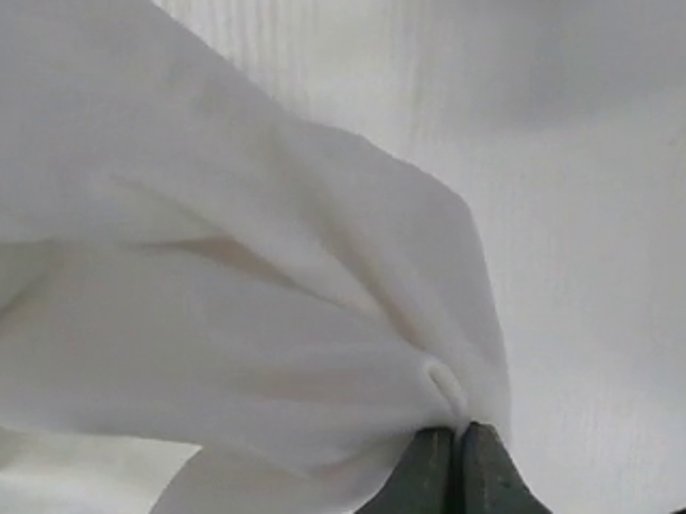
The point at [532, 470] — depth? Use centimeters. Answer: 40.8 centimeters
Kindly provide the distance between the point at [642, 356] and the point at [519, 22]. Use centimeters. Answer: 18.3 centimeters
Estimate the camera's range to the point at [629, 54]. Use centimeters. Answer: 34.2 centimeters
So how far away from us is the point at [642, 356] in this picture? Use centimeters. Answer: 40.7 centimeters
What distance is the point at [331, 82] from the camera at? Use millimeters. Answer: 303 millimeters
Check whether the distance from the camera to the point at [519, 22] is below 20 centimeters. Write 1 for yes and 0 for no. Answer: 0
